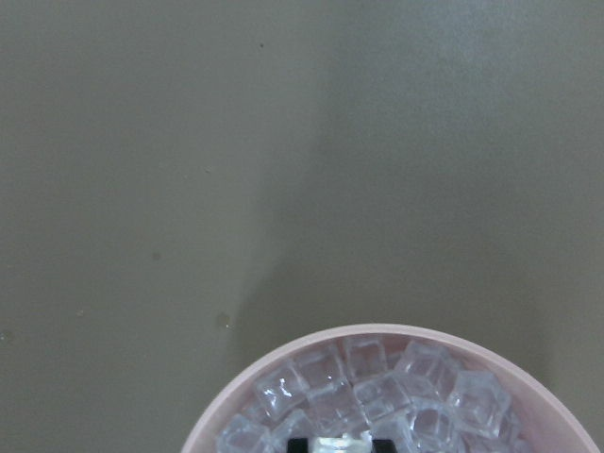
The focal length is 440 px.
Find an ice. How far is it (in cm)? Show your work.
Position in the image: (478, 400)
Edges: (451, 393), (506, 411)
Span in the image = √((506 − 451)² + (411 − 393)²) = 58 px
Actual span ≈ 2.8 cm
Depth = focal length × actual span / span in the image = 440 × 2.8 / 58 = 21.2 cm
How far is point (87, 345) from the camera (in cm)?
31.0
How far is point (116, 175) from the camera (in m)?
0.316
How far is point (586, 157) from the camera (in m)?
0.282
